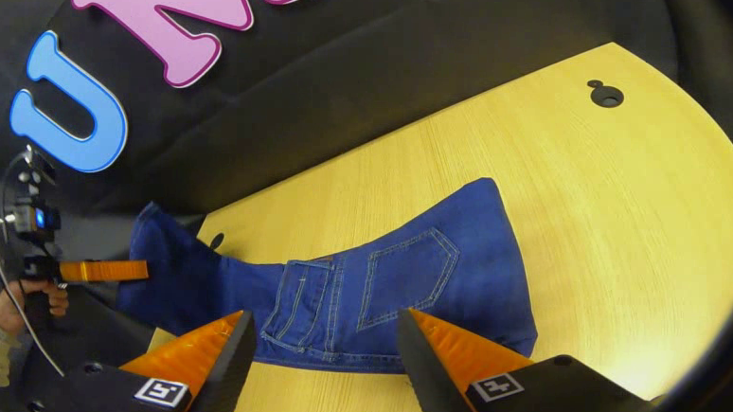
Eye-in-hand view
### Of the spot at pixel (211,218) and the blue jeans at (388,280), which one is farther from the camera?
Looks like the spot at pixel (211,218).

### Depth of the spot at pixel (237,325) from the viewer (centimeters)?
About 12.6 centimeters from the camera.

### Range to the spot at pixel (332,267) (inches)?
Estimated at 14.4 inches.

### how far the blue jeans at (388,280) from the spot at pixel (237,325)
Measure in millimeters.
Close to 208 millimeters.

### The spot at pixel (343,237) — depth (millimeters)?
Roughly 454 millimeters from the viewpoint.

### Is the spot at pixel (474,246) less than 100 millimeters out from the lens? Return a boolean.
false

